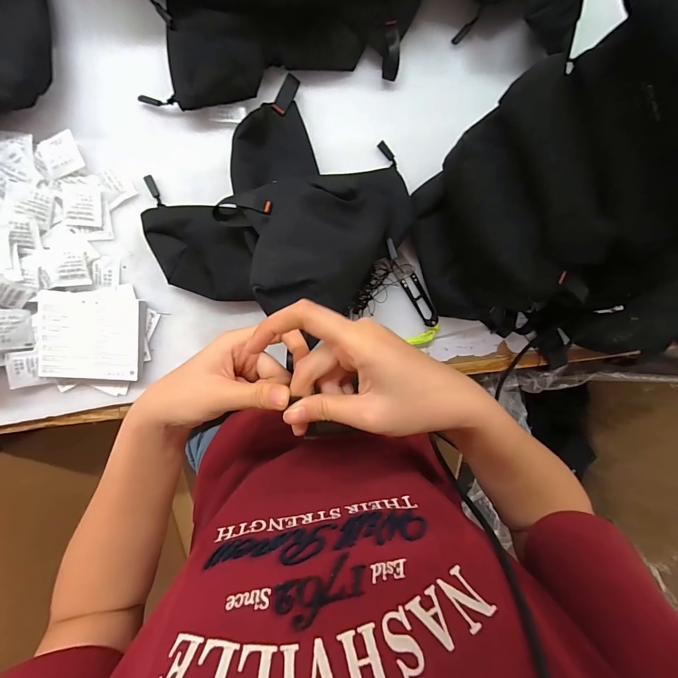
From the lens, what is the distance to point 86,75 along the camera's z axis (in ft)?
1.170

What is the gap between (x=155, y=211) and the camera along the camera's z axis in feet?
1.167

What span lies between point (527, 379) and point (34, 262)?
0.749 m

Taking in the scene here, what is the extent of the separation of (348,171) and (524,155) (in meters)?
0.176

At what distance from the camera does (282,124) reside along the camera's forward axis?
0.361m

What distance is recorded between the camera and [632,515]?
33.04 inches

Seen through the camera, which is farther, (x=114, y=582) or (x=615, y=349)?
(x=615, y=349)

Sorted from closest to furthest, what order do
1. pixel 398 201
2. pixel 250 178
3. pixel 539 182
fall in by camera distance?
1. pixel 539 182
2. pixel 250 178
3. pixel 398 201

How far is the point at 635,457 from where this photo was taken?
0.808 m

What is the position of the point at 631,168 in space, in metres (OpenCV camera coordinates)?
(0.223, -0.130, 0.254)

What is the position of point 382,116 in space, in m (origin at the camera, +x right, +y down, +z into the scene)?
(0.051, -0.263, 0.394)

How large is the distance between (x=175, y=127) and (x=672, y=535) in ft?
4.003

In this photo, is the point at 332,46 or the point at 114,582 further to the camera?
the point at 332,46

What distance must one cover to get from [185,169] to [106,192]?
0.089 metres

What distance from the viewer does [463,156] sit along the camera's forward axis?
13.36 inches

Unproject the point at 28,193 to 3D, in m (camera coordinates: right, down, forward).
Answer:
(-0.327, -0.154, 0.351)

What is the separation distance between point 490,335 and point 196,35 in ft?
1.572

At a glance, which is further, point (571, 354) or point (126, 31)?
point (571, 354)

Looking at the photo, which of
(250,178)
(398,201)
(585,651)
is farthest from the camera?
(398,201)

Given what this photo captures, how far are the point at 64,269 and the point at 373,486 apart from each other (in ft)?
1.276

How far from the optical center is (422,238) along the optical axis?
388 millimetres

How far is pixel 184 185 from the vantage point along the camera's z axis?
1.243 ft

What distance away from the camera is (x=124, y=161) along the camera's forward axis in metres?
0.365
